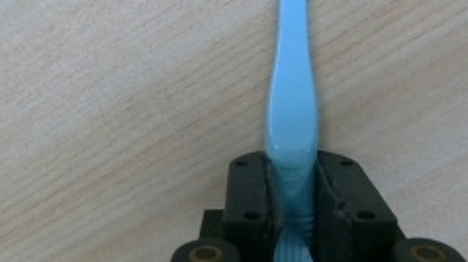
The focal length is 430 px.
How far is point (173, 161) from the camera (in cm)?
10.7
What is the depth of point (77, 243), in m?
0.112
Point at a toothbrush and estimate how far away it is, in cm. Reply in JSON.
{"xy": [292, 106], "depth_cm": 9.7}
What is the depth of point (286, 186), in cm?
9.1
